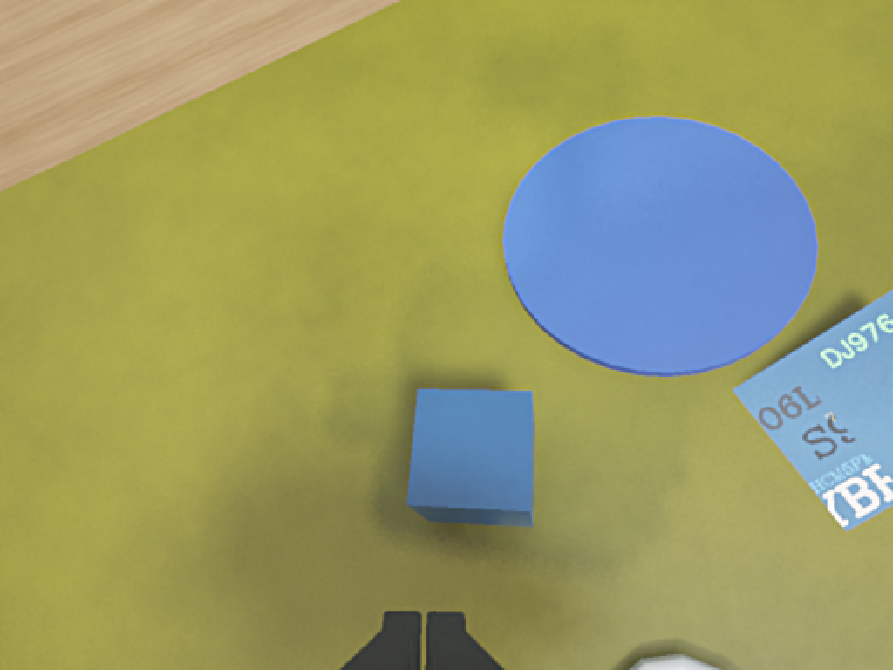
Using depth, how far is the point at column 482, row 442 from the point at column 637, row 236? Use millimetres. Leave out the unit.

98

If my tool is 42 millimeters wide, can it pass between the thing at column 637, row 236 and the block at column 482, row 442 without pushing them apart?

no

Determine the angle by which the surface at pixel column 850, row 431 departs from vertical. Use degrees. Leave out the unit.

76

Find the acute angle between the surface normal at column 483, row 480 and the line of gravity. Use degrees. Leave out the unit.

0

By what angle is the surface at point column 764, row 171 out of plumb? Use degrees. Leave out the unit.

90

